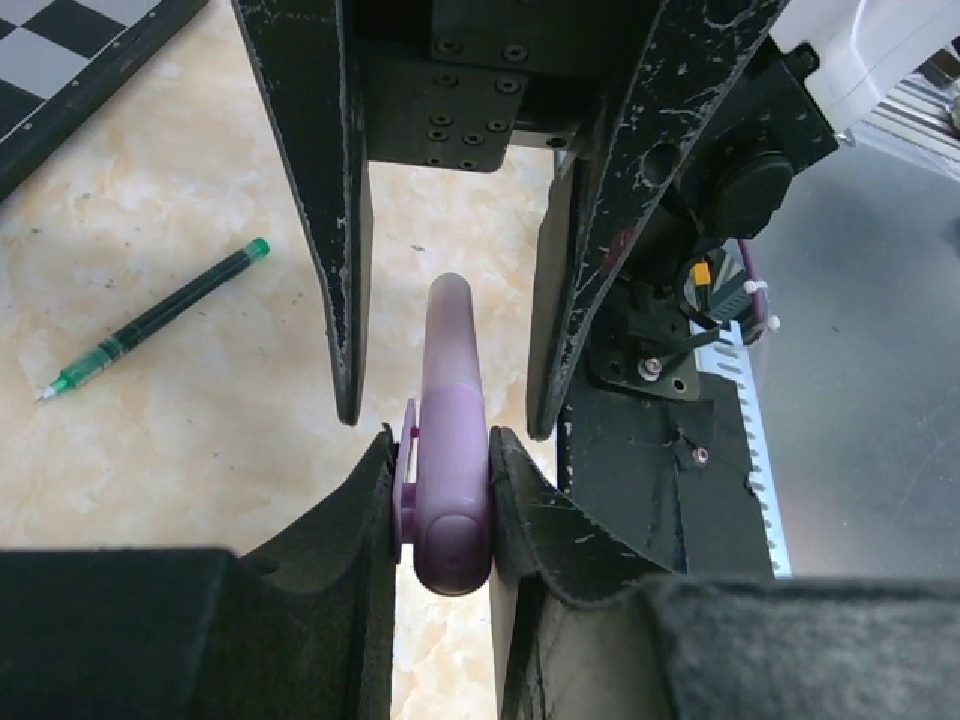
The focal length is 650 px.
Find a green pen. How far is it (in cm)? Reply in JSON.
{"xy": [126, 338], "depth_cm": 27.0}
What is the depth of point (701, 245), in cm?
35.0
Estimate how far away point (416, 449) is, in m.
0.128
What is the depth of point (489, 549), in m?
0.112
